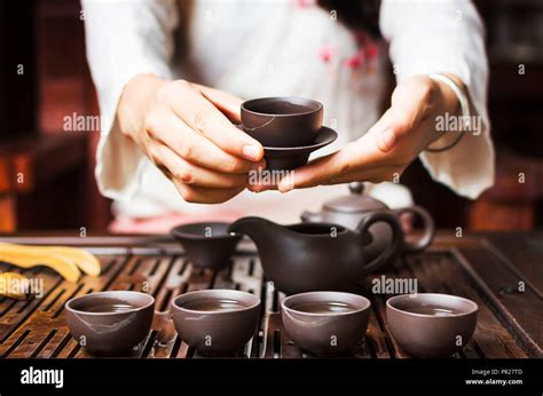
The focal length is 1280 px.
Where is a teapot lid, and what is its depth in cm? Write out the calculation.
Position in the image: (354, 202)
Edges: (324, 204), (383, 203)
Size in pixels = √((383 - 324)² + (204 - 203)²) = 59 px
True size ≈ 5.1 cm
Distance = focal length × true size / size in pixels = 1280 × 5.1 / 59 = 110.6 cm
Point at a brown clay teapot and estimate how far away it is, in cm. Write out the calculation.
Position in the image: (317, 252)
Edges: (230, 231), (398, 252)
Size in pixels = √((398 - 230)² + (252 - 231)²) = 169 px
True size ≈ 13.4 cm
Distance = focal length × true size / size in pixels = 1280 × 13.4 / 169 = 101.5 cm
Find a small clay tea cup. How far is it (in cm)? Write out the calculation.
Position in the image: (431, 323)
Edges: (386, 319), (475, 324)
Size in pixels = √((475 - 386)² + (324 - 319)²) = 89 px
True size ≈ 6.3 cm
Distance = focal length × true size / size in pixels = 1280 × 6.3 / 89 = 90.6 cm
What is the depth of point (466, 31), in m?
1.21
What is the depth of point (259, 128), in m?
0.94
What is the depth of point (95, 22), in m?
1.25
